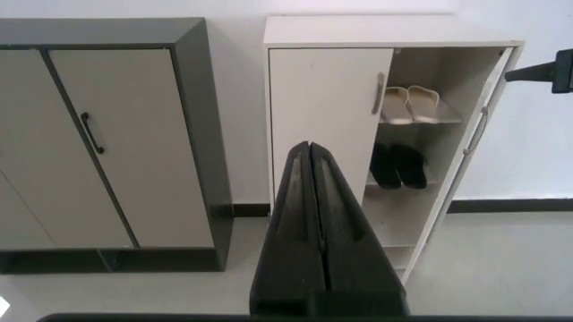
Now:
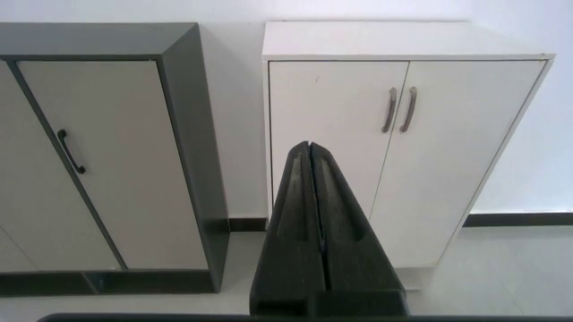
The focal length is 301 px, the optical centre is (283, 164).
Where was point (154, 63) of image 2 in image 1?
[168, 51]
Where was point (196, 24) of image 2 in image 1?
[203, 19]
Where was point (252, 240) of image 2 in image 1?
[255, 225]
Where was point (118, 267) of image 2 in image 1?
[131, 245]
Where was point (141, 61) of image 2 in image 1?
[156, 49]
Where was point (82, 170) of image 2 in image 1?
[101, 150]
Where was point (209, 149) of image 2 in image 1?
[214, 135]
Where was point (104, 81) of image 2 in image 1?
[123, 68]
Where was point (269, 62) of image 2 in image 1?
[270, 49]
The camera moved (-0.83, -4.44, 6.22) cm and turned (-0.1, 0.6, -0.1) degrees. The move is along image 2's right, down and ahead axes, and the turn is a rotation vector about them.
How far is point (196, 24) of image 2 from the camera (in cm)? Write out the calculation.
In image 1: (203, 19)
Lens distortion: small
Without the rotation = (203, 19) rotated by (0.1, -0.6, 0.1) degrees = (200, 18)
Shift in y = 18 - 24 = -6 px, too small to triangulate
Depth ~ 66.3 cm
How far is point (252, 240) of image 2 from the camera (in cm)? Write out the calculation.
In image 1: (255, 225)
Lens distortion: small
Without the rotation = (255, 225) rotated by (0.1, -0.6, 0.1) degrees = (252, 224)
Shift in y = 224 - 240 = -16 px
Pixels from centre = 224 - 164 = 60 px
Depth = (focal length * move down - pixels from centre * move ahead) / shift = (301 * (-4.44) - 60 * 6.22) / (-16) = (-1336.44 - 373.2) / (-16) = -1709.64 / (-16) = 106.9 cm
